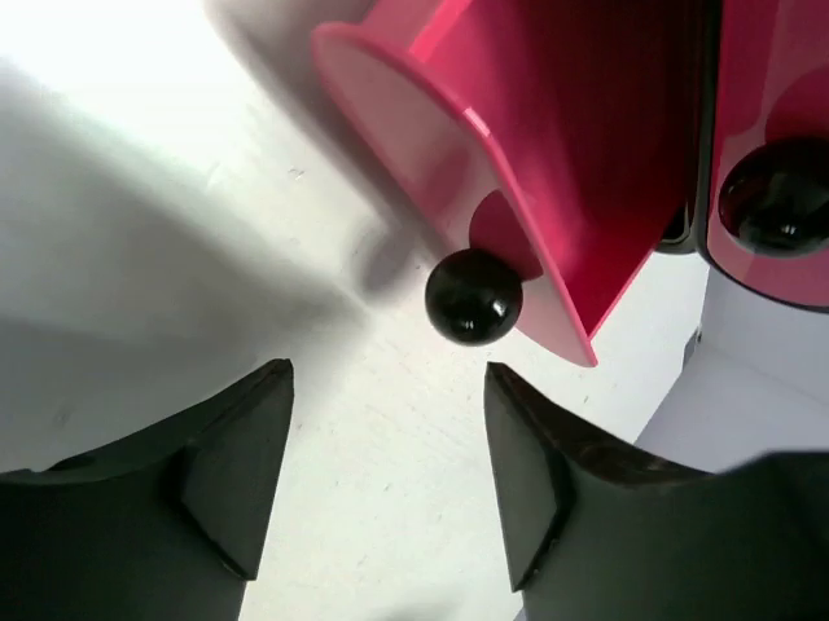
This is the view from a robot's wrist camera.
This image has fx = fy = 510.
<question>Along the direction of approach, how far does the little round black knob at (x=473, y=295) lie ahead of the tips? Round it.</question>
<answer>2 centimetres.</answer>
<question>Left or right: where is the little round black knob at (x=473, y=295) relative to the jaws?
(A) left (B) right</question>
<answer>B</answer>
